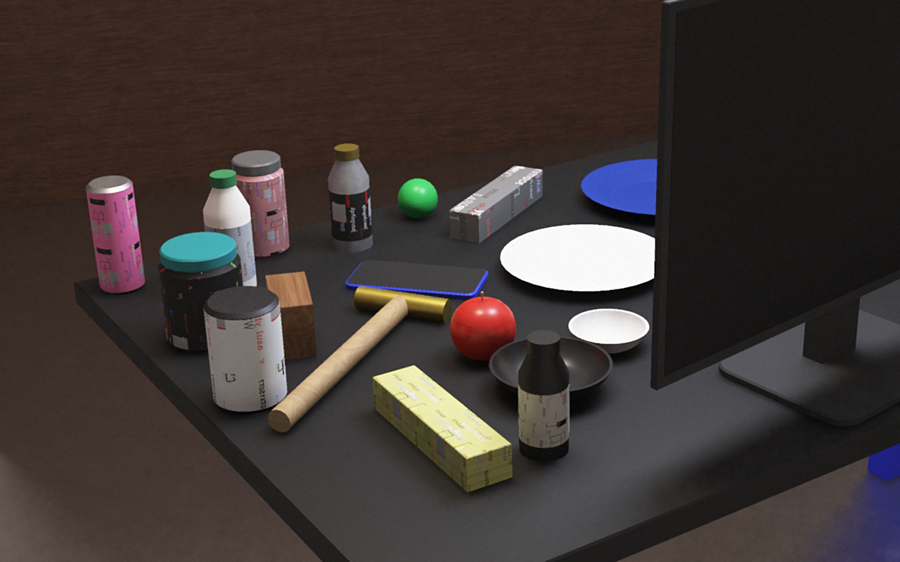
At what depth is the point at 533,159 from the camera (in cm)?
491.6

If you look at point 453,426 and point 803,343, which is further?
point 803,343

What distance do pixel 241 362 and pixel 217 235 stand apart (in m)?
0.220

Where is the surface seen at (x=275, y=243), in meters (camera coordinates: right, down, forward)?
(-0.217, -0.047, 1.771)

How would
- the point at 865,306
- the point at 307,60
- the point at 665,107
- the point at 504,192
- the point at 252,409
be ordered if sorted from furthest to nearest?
1. the point at 307,60
2. the point at 504,192
3. the point at 865,306
4. the point at 252,409
5. the point at 665,107

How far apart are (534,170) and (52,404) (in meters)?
1.857

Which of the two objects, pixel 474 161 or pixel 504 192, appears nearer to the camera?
pixel 504 192

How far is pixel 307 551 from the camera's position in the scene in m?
2.804

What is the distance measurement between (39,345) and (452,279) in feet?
7.470

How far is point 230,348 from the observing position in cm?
138.4

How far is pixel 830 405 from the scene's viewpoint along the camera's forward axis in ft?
4.514

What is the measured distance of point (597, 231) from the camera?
179.0cm

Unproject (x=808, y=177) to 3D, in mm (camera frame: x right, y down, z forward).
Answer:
(334, -96, 1325)

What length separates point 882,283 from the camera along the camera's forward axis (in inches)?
57.58

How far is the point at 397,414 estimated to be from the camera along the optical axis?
1.370m

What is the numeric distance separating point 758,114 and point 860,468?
6.398 ft

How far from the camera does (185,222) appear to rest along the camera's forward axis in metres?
4.466
